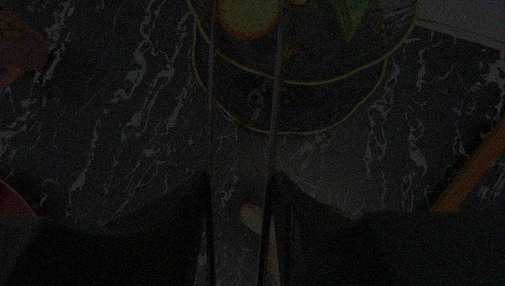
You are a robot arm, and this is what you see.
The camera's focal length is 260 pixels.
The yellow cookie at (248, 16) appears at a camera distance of 19cm.
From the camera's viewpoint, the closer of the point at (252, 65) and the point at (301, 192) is the point at (301, 192).
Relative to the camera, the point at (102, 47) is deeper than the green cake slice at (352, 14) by 15cm.
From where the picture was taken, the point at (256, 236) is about 32cm away.
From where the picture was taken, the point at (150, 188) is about 33cm away.
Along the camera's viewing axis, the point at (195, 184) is 12cm out.
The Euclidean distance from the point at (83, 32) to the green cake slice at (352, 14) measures 36cm.
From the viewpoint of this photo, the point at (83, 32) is 36cm away.
